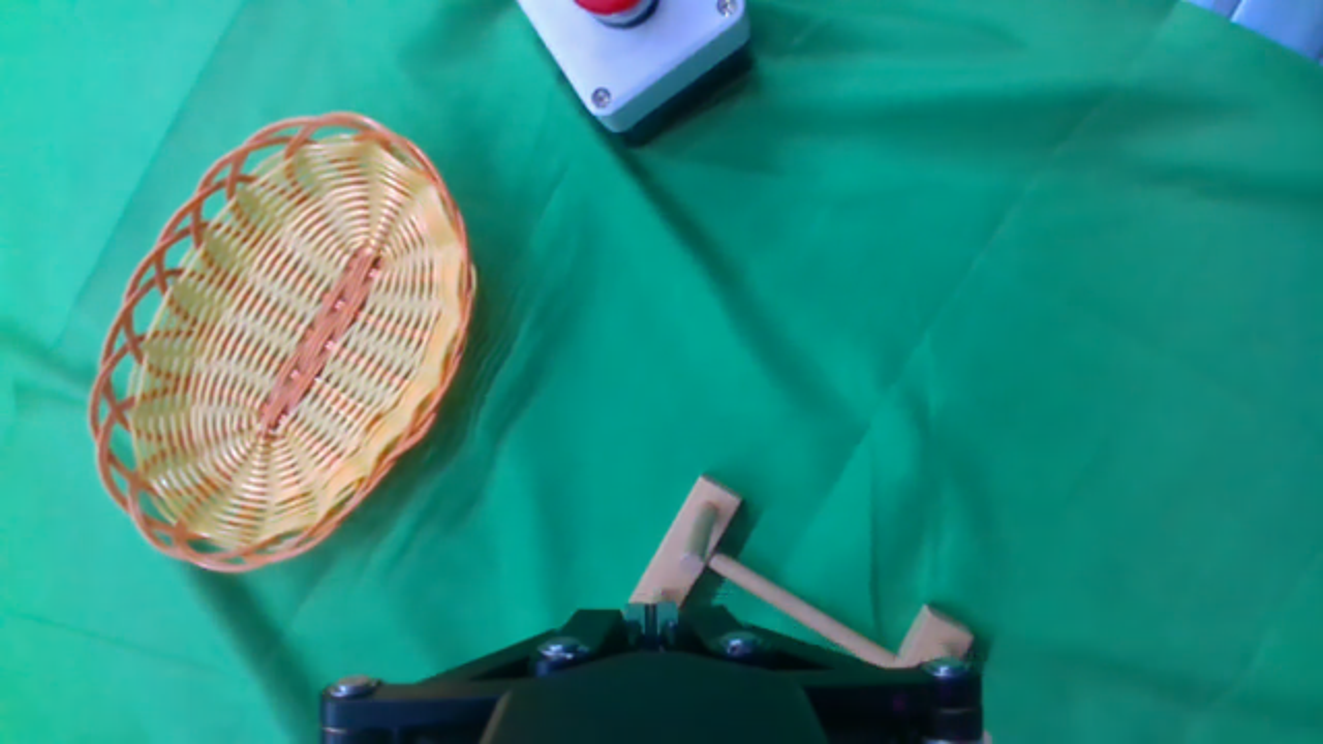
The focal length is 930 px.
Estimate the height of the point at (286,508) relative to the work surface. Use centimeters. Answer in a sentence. Its height is 1.7 centimeters.
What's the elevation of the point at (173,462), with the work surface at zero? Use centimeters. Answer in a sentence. It's 2.0 centimeters up.
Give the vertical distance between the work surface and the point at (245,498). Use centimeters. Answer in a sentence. It's 1.5 centimeters up.
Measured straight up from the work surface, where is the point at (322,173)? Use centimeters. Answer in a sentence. Its height is 2.1 centimeters.
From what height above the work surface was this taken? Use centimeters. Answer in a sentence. It's 41.9 centimeters up.
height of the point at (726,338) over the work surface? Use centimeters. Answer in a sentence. It's 0.0 centimeters up.
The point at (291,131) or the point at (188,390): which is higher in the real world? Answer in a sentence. The point at (291,131) is higher.
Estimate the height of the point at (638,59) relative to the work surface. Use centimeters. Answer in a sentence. Its height is 6.5 centimeters.
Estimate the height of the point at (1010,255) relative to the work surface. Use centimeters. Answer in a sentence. It's 0.0 centimeters up.
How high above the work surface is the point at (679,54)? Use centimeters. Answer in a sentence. It's 6.5 centimeters up.
